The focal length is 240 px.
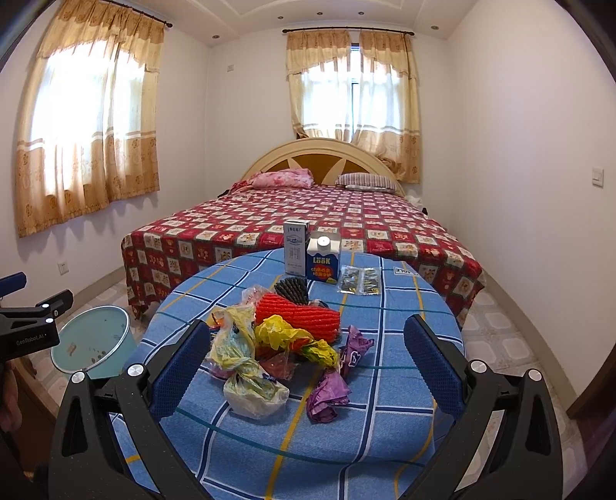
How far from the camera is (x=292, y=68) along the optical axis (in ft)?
7.25

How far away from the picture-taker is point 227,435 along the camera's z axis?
0.19 meters

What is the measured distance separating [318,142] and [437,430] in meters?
2.74

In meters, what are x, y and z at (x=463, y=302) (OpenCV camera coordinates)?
(0.619, 0.195, 0.759)

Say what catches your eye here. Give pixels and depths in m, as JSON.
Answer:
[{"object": "blue-checked table", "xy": [385, 385], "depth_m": 0.259}]

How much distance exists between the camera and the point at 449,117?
207.2 centimetres

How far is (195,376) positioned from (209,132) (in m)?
3.23

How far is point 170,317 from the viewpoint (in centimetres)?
38.1

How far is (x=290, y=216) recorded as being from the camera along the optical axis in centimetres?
116.5

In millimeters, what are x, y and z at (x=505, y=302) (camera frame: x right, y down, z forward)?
(1505, 371, 1278)

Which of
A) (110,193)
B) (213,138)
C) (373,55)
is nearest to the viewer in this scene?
(110,193)

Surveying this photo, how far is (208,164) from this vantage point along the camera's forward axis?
9.416ft

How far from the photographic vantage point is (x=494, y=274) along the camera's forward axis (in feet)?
4.92

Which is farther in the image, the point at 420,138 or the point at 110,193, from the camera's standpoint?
the point at 420,138

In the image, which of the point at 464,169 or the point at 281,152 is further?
the point at 281,152

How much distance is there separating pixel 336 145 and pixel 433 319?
2.49 meters

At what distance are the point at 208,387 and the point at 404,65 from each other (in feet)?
10.48

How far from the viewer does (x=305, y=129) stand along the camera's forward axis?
252.0 centimetres
